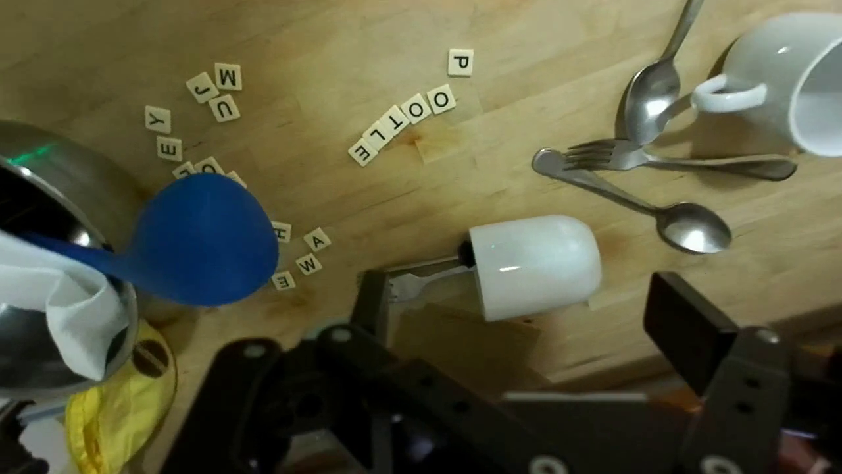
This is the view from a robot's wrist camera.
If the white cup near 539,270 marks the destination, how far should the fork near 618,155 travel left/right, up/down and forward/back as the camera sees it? Left: 0.071 meters, down: 0.095 meters and back: 0.022 meters
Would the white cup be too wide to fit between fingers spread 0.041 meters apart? Yes
